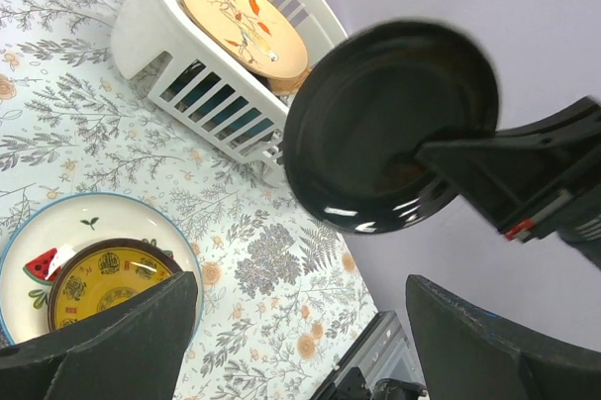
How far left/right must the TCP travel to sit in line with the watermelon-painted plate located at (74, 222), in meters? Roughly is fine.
Left 0.23 meters
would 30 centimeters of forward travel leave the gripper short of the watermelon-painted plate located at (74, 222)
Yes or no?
No
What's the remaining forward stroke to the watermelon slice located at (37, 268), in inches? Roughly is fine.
Approximately 5 inches
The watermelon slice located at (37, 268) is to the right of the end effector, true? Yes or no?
No
